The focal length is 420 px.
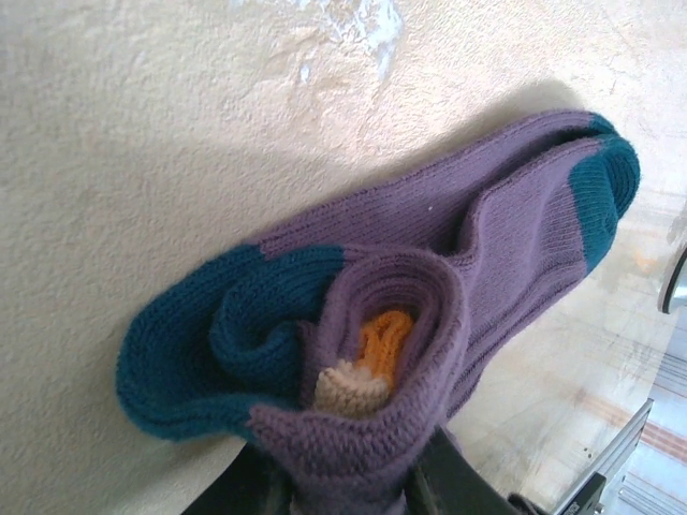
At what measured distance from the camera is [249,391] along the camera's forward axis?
79mm

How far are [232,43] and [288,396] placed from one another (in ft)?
0.207

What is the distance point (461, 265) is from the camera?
104 millimetres

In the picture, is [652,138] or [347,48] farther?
[652,138]

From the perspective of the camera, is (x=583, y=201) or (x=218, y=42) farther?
(x=583, y=201)

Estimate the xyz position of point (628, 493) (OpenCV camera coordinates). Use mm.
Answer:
(430, 354, 616)

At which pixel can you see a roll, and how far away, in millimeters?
(376, 376), 77 millimeters

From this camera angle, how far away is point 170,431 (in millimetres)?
71

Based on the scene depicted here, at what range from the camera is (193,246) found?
0.075 meters

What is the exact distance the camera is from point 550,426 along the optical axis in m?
0.268

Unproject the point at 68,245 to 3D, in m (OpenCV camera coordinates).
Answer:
(-0.041, -0.001, 0.062)

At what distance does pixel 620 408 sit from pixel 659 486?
28.2 cm

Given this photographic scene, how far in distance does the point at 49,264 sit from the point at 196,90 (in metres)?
0.035

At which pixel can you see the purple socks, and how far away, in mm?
(472,230), 110 mm

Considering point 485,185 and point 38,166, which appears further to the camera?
point 485,185

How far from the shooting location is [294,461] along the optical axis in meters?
0.064

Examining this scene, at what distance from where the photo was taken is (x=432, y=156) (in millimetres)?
111

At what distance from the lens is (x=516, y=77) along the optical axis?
0.127 meters

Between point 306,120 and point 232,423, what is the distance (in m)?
0.057
